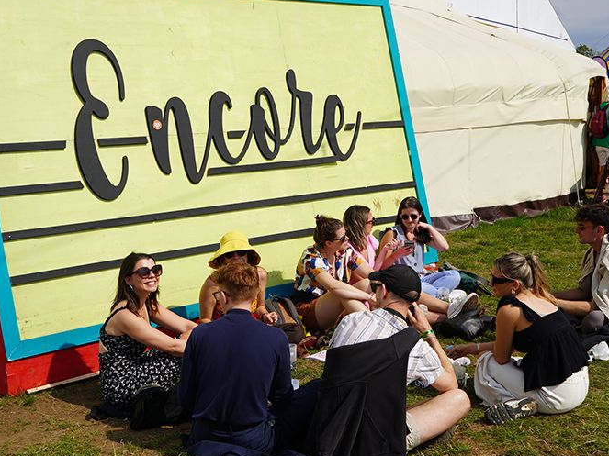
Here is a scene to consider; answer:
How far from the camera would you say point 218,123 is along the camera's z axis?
651cm

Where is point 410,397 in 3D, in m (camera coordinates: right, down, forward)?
(0.68, 1.10, 5.09)

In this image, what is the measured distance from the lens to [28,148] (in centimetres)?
547

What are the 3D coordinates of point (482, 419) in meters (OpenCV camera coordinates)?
(1.08, 1.16, 4.76)

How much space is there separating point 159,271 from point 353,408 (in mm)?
1716

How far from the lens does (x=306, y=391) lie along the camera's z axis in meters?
4.21

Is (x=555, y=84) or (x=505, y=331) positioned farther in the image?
(x=555, y=84)

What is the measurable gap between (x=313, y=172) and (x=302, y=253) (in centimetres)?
83

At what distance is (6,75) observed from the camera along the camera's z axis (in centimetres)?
543

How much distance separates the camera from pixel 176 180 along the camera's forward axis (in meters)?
6.24

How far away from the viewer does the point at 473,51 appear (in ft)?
37.3

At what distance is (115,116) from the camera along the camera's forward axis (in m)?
5.92

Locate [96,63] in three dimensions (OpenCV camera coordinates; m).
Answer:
(-1.52, -1.21, 5.86)

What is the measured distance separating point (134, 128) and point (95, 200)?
25.0 inches

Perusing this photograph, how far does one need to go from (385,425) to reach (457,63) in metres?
7.94

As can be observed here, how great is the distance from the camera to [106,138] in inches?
230

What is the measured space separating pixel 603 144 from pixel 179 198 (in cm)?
894

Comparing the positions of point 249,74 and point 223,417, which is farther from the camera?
point 249,74

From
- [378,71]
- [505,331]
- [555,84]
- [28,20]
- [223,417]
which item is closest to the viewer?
[223,417]

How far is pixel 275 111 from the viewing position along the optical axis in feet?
22.8

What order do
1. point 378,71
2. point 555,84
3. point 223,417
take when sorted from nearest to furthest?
point 223,417 → point 378,71 → point 555,84

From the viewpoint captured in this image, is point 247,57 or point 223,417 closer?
point 223,417

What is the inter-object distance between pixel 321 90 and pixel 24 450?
13.8 feet
